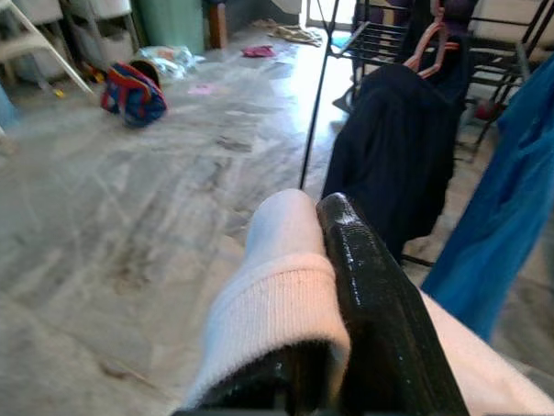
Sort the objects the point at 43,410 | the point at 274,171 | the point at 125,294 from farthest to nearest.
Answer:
1. the point at 274,171
2. the point at 125,294
3. the point at 43,410

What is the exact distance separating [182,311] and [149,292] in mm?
125

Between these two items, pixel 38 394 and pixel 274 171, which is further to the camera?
pixel 274 171

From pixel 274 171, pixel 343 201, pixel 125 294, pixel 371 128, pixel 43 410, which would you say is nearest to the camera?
pixel 343 201

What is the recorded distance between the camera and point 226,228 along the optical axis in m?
1.286

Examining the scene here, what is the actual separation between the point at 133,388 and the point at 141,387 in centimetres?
1.9

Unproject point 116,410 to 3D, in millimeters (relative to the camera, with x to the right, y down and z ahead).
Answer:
(-372, 467, 869)

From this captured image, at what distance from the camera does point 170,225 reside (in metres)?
1.297

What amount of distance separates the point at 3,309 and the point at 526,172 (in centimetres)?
127.3

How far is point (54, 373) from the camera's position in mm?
927

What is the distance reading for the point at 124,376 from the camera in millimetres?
919

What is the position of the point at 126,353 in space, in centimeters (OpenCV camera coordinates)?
(-38.7, 37.1, 96.0)

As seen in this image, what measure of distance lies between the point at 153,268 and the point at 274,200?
1.142 metres

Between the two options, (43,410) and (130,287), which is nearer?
(43,410)

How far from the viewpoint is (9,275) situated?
1138 millimetres

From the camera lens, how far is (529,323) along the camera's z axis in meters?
1.002

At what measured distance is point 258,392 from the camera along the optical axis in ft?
0.216

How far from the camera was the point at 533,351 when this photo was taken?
0.945 m

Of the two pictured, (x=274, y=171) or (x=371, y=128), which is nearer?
(x=371, y=128)

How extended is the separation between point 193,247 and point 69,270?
1.246 feet

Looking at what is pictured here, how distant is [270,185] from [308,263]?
4.582 ft

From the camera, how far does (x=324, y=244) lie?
7.2cm

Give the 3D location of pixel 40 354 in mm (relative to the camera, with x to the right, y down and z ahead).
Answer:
(-601, 373, 958)
